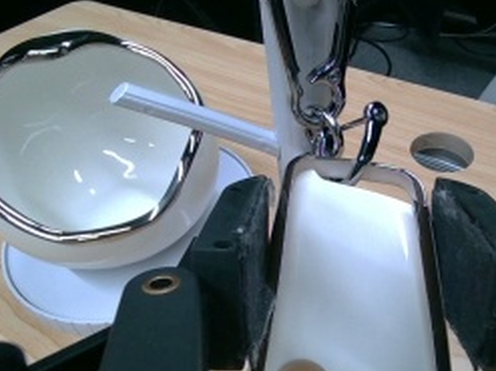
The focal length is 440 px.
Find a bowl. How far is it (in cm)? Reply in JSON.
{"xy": [89, 175], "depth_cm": 28.1}
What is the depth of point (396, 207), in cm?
9.7
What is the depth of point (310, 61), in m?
0.12
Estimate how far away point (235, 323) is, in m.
0.07
